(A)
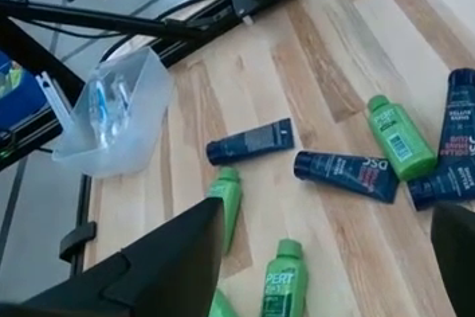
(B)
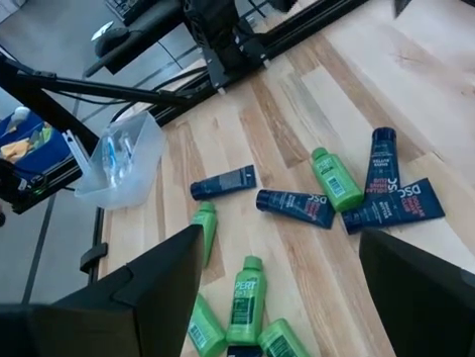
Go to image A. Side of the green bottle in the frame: right.
